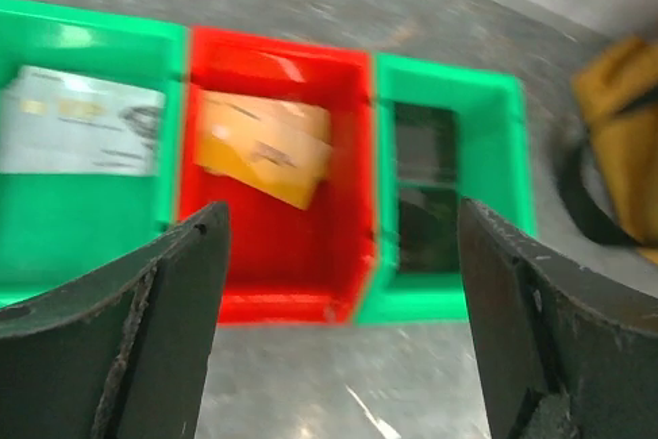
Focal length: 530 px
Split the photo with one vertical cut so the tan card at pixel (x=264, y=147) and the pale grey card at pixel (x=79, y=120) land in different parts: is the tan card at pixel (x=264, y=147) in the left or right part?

Right.

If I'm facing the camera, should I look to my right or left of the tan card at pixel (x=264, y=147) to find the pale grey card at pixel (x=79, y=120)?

Right.

